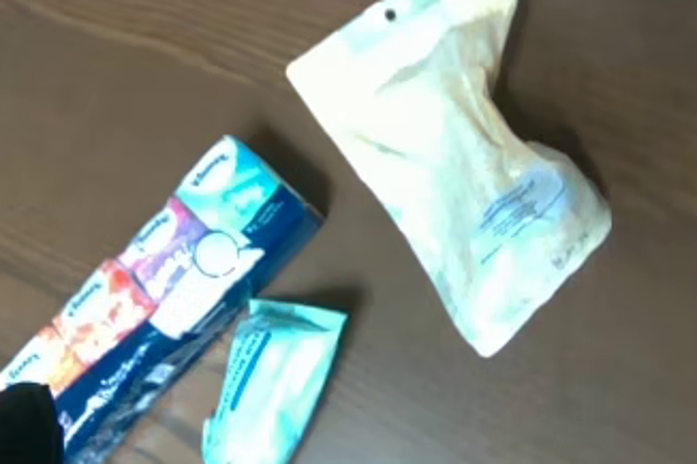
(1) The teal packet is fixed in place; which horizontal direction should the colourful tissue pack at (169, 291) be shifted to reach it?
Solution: right
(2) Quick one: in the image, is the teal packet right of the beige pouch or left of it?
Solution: left
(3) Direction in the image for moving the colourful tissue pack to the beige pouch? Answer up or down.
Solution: up
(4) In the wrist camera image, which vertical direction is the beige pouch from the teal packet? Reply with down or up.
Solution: up
